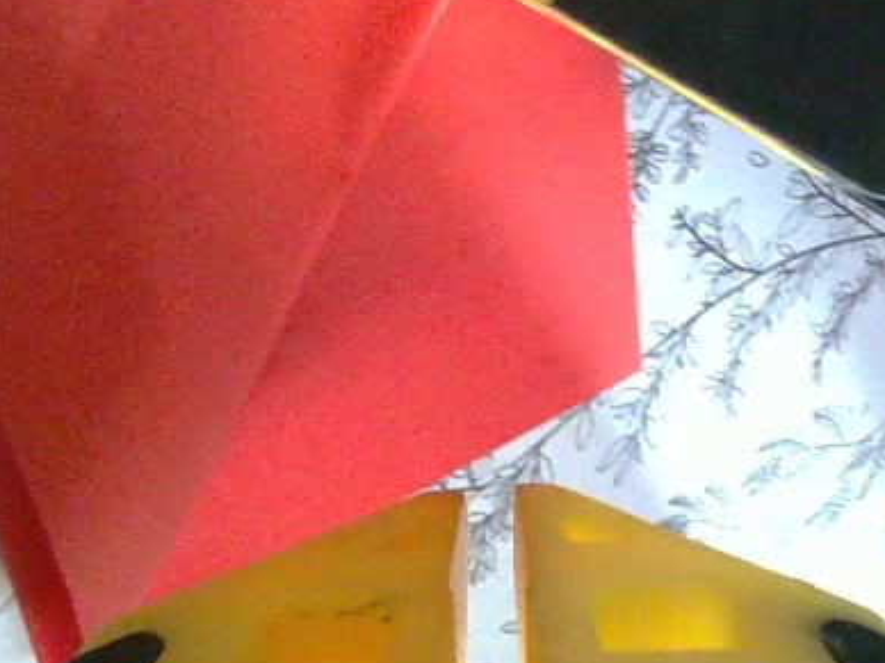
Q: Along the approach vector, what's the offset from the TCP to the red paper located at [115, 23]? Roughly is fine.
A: 1 inch
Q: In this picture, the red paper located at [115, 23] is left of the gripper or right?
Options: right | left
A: left
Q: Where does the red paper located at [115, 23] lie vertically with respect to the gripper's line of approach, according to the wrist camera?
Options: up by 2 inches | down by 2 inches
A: up by 2 inches
